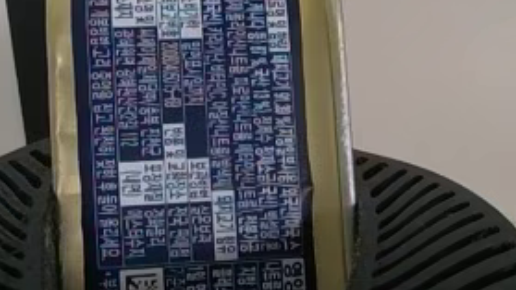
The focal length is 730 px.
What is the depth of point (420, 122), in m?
0.29
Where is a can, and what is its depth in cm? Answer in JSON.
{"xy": [202, 143], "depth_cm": 11.2}
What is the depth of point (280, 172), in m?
0.11
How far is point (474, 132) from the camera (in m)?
0.29
